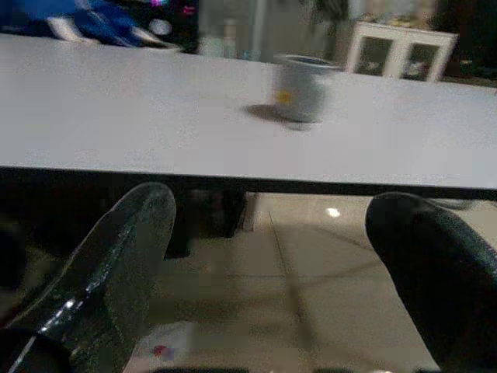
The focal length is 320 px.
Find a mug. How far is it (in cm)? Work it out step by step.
Location: (303, 81)
Endpoints: (275, 86), (328, 92)
Span in pixels = sqrt((328 - 275)**2 + (92 - 86)**2) = 53 px
Actual span ~ 7.3 cm
Distance = focal length * actual span / span in pixels = 320 * 7.3 / 53 = 44.1 cm
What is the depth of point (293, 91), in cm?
42.9
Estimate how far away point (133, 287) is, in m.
0.069
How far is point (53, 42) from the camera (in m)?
0.835
